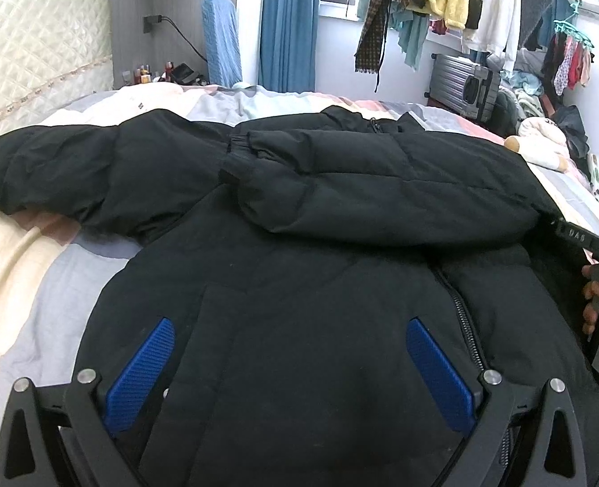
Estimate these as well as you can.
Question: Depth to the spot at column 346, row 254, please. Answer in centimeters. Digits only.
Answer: 21.4

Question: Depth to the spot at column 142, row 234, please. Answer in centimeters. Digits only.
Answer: 23.9

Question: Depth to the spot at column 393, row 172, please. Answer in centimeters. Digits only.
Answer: 24.6

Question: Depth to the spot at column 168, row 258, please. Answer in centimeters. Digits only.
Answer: 20.1

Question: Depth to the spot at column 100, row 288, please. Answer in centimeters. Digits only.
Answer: 19.7

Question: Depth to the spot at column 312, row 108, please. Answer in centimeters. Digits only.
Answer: 58.0

